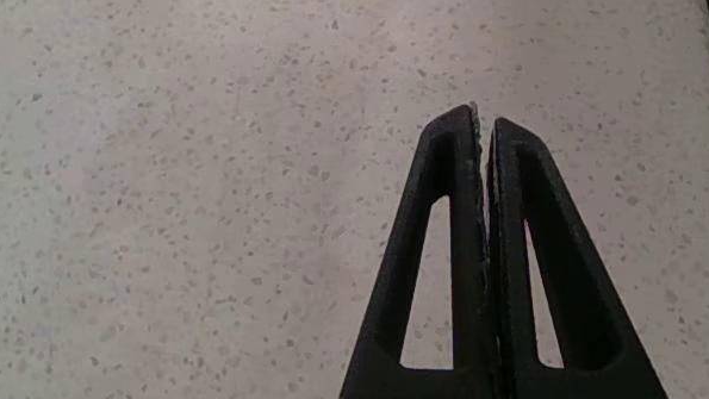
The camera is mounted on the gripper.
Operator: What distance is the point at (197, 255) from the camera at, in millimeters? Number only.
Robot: 294
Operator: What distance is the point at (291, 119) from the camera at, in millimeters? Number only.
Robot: 317
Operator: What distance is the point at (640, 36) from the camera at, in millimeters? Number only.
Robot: 322
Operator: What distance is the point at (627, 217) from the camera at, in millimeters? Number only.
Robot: 286
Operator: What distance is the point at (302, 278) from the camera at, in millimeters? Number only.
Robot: 287
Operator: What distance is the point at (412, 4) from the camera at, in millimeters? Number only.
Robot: 339
